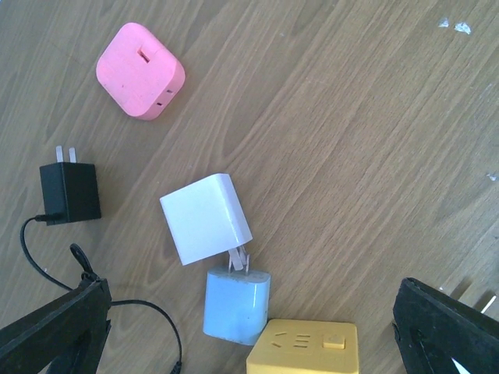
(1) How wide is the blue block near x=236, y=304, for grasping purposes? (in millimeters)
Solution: Maybe 42 mm.
